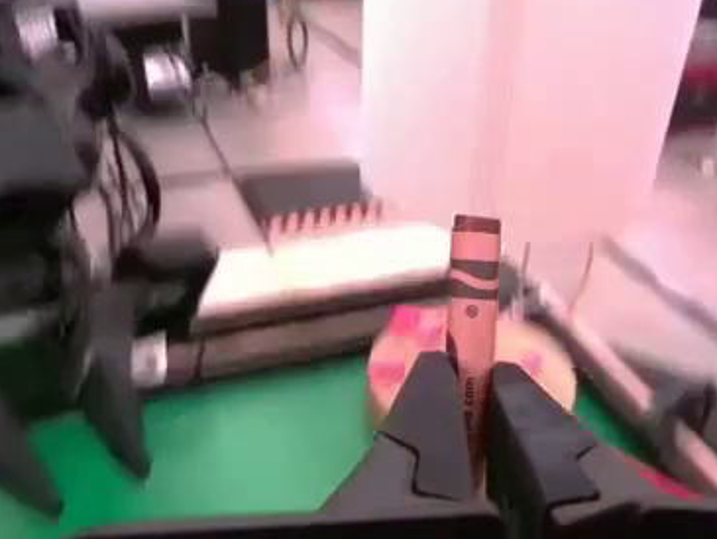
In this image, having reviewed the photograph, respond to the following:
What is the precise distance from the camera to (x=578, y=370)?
455 mm

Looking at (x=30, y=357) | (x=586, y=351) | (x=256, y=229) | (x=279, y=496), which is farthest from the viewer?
(x=256, y=229)

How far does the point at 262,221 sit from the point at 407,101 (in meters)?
2.039

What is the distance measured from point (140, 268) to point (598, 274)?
79.99 inches

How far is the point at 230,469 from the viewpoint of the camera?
38.6cm

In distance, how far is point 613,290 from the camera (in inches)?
80.81

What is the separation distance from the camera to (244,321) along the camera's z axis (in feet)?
1.601

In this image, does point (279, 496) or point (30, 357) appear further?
point (279, 496)

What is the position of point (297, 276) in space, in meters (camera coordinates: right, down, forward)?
(-0.051, 0.006, 0.556)

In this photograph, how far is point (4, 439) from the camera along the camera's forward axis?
0.265 metres

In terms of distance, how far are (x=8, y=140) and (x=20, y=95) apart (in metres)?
0.029

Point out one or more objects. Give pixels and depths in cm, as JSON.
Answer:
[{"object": "brown crayon", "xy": [460, 292], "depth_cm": 10.5}]

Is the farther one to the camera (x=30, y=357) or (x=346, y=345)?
(x=346, y=345)

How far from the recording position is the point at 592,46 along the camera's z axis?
0.826 ft

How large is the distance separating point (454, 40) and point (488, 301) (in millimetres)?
178

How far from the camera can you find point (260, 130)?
121.32 inches

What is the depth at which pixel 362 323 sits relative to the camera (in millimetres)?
487

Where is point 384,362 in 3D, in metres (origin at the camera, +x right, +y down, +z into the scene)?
(0.017, 0.060, 0.411)
